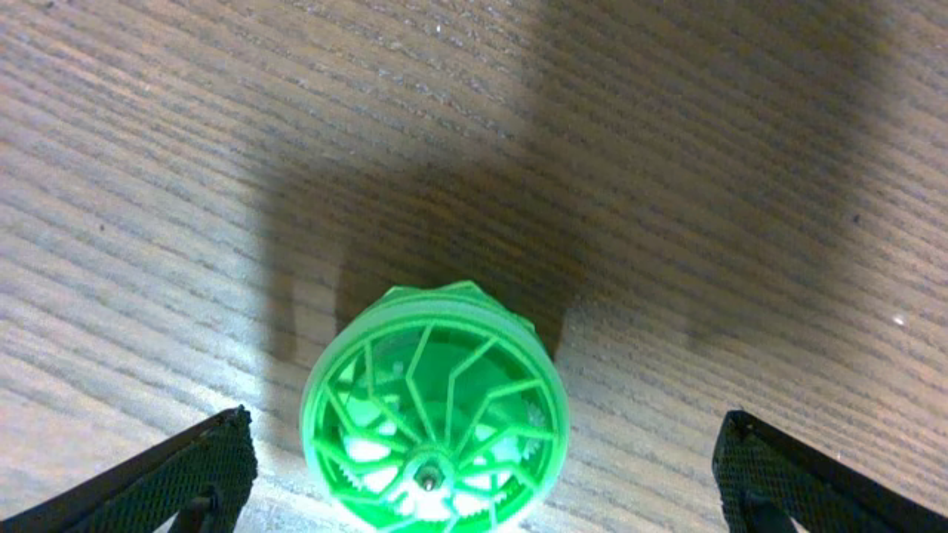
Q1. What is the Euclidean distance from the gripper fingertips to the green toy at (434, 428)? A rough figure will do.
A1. 0.01 m

